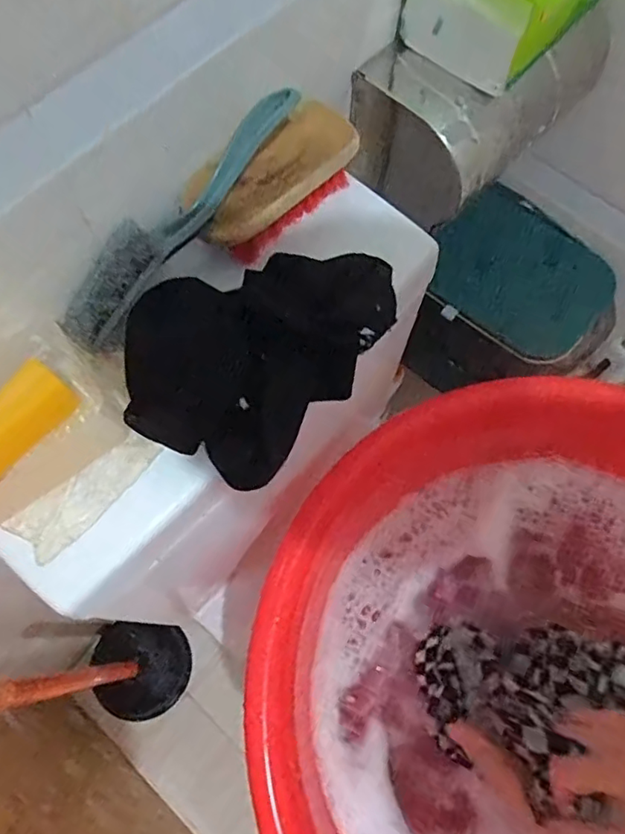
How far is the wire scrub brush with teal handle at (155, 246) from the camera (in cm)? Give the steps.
Endpoints: (278, 91), (85, 349)
True size ≈ 19.2 cm
Size in pixels = √((278 − 85)² + (349 − 91)²) = 322 px
Focal length ≈ 580 px
Depth = focal length × true size / size in pixels = 580 × 19.2 / 322 = 34.6 cm
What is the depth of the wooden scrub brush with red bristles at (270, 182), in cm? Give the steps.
Endpoints: (205, 235), (355, 128)
True size ≈ 12.5 cm
Size in pixels = √((355 − 205)² + (235 − 128)²) = 184 px
Depth = focal length × true size / size in pixels = 580 × 12.5 / 184 = 39.4 cm
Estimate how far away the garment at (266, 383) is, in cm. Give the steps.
Endpoints: (125, 328), (392, 327)
True size ≈ 16.3 cm
Size in pixels = √((392 − 125)² + (328 − 327)²) = 267 px
Depth = focal length × true size / size in pixels = 580 × 16.3 / 267 = 35.4 cm
